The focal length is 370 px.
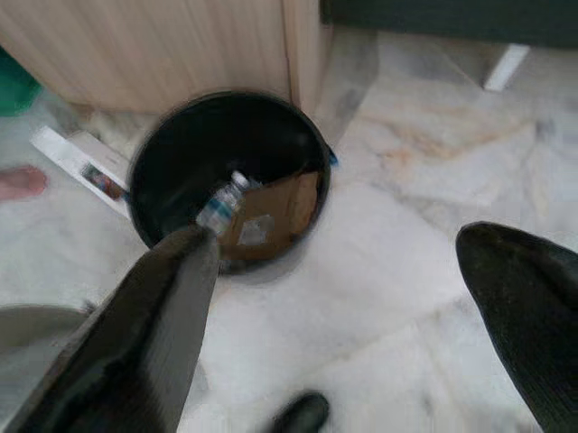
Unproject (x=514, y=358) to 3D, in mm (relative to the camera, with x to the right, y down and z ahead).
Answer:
(49, 31, 78)

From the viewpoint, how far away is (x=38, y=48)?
666 millimetres

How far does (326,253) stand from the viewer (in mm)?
728

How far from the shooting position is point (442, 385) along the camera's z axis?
0.63m

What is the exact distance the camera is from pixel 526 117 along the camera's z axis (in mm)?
807

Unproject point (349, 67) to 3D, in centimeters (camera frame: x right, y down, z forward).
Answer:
(15.0, -36.1, 88.9)

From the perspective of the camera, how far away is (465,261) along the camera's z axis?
96 mm

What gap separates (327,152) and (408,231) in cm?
32.1

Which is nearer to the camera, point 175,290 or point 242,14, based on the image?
point 175,290

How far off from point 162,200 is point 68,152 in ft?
1.29

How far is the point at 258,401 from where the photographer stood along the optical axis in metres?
0.65

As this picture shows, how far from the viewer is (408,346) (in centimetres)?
65.7

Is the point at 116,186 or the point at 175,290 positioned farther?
the point at 116,186

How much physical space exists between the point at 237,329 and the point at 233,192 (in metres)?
0.27

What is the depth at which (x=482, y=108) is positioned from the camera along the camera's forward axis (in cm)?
82.3

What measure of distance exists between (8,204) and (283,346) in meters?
0.72

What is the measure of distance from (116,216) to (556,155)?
3.144 ft

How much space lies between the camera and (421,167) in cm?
78.1

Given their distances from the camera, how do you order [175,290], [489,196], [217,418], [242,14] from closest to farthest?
[175,290]
[242,14]
[217,418]
[489,196]

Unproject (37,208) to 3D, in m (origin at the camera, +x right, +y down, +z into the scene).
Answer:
(-0.577, -0.014, 0.836)

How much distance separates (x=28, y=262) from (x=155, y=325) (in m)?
0.92

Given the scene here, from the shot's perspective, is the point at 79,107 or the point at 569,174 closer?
the point at 569,174

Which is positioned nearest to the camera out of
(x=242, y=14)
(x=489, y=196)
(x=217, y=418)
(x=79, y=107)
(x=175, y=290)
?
(x=175, y=290)
